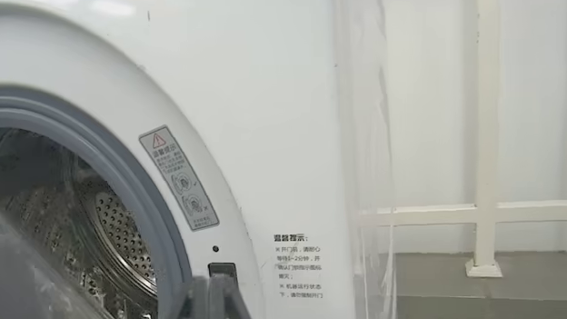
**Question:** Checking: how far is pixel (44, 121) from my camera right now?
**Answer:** 309 millimetres

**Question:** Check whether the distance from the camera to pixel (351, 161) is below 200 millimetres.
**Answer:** nope

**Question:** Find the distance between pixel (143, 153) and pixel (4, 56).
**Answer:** 132 millimetres

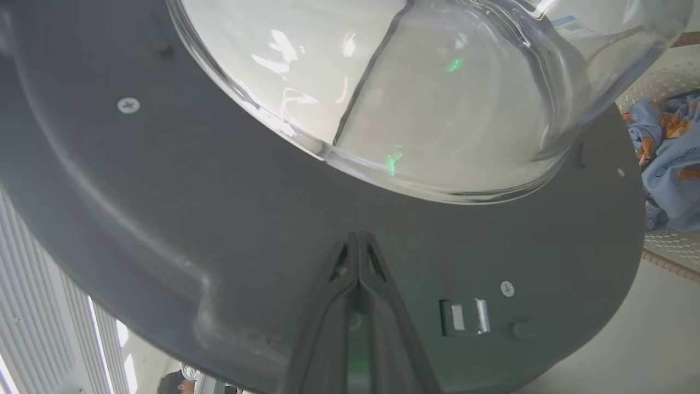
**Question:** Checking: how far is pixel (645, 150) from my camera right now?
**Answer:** 308 millimetres

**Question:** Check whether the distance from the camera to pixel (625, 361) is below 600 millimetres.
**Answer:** yep

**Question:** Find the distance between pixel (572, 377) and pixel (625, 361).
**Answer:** 77 millimetres

